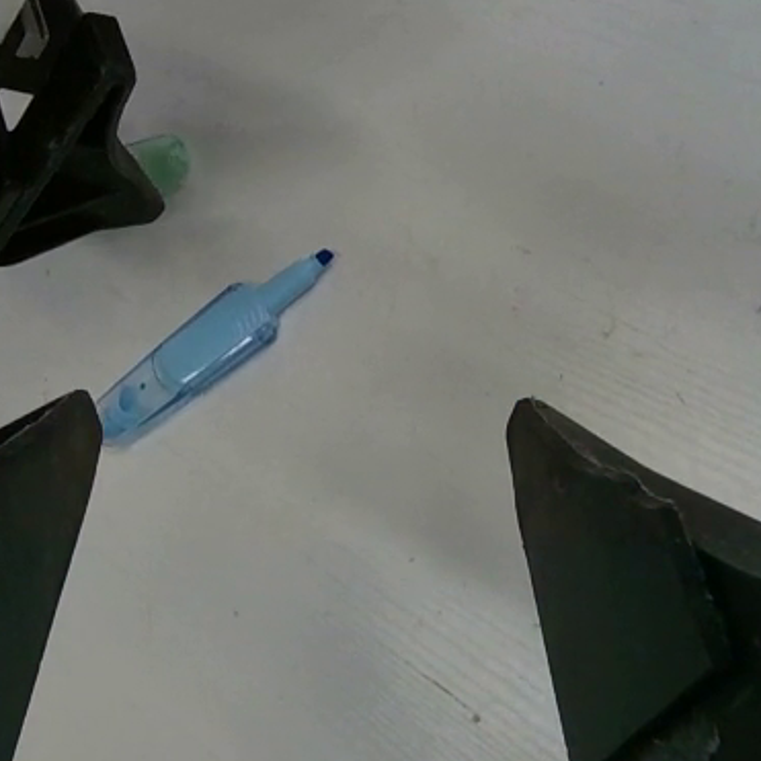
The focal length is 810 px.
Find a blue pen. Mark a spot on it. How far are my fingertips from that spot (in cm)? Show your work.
Where the fingertips would meet: at (300, 417), depth ≈ 14.9 cm
Blue pen: at (236, 325), depth ≈ 30.4 cm
Forward = object depth - fingertip depth = 30.4 - 14.9 = 15.5 cm
Right of the fingertips ≈ -3.1 cm
Down from the fingertips ≈ -1.8 cm
Straight-line distance = sqrt(forward^2 + right^2 + down^2) = sqrt(15.5^2 + (-3.1)^2 + (-1.8)^2) = 15.9 cm
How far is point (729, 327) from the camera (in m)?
0.256
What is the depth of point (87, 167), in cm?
26.6
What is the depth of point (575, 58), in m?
0.296
